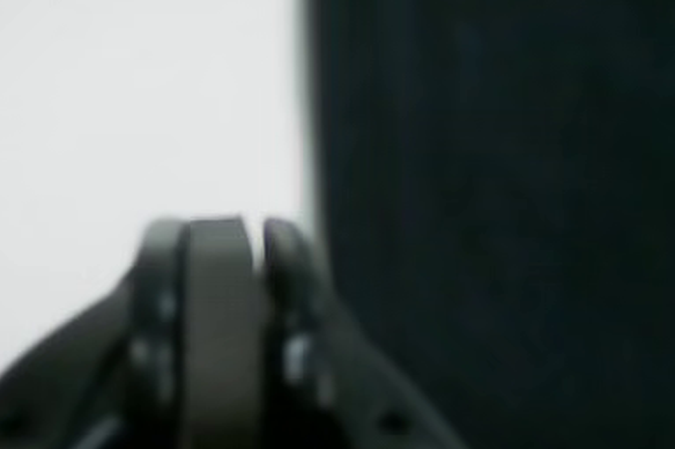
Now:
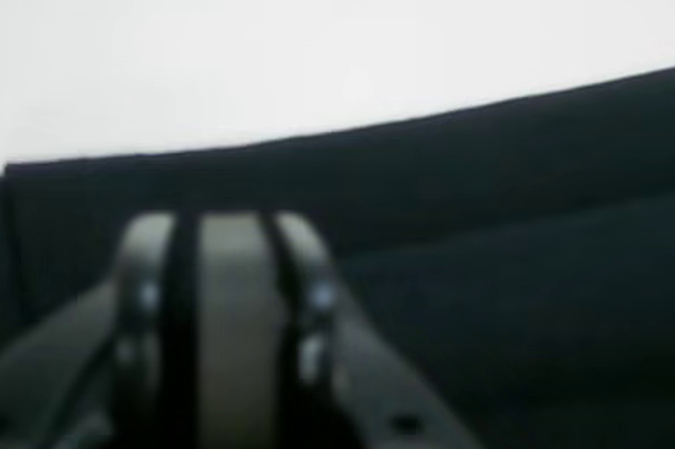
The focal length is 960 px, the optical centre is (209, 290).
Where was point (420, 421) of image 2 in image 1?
on the gripper
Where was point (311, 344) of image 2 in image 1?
on the gripper
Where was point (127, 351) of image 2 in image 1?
on the gripper
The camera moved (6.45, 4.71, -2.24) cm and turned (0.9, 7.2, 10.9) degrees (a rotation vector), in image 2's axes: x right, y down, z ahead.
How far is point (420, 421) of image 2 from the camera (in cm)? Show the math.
Match in image 1: it moves with the camera, so can't triangulate
Depth ≈ 8.7 cm
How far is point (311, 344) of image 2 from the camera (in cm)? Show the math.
Match in image 1: it moves with the camera, so can't triangulate
Depth ≈ 9.8 cm
